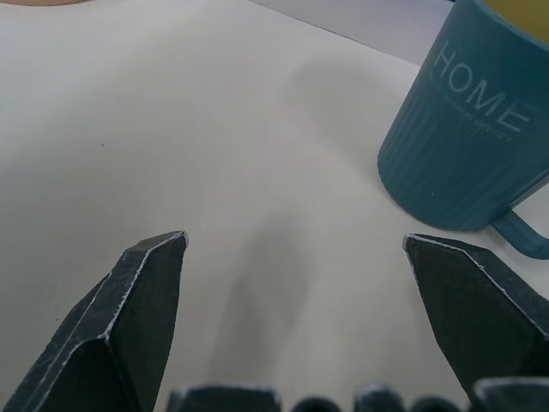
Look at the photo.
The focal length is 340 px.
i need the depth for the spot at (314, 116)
Its depth is about 7.8 inches.
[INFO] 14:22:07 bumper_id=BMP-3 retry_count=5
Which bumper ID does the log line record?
BMP-3
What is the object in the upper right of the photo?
It is a teal mug with a handle.
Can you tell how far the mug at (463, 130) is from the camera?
Estimated at 4.9 inches.
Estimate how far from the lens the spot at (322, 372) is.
4.6 inches, roughly.
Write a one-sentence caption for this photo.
A robot gripper with dark jaws reaches over a white surface near a teal mug.
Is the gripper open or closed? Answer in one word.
Open
